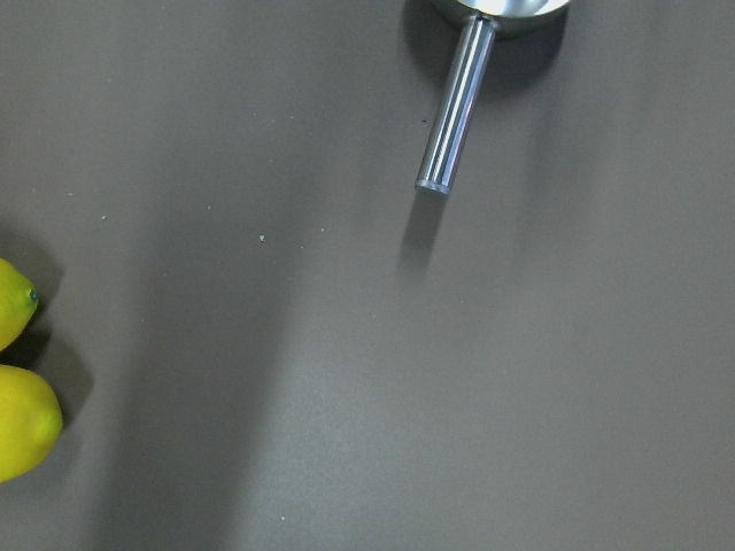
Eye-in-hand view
Query: Tell me the distance from the viewpoint to the point at <647, 405>. (Unit: cm) Leave out the unit.
Result: 32.9
Query: how far away is the point at <381, 202> from the camera in this shot
(Unit: cm) Leave out the unit.
Result: 32.4
Query: Where along the depth axis is the point at <368, 436>, counting from the camera in cm? Leave out the unit.
Result: 33.2
Query: Distance between the point at <182, 383> and the point at <647, 405> please
(Unit: cm) Leave out the unit.
Result: 28.9
Query: What's the camera's distance to the point at <159, 257> in cm? Leave out the unit.
Result: 32.7
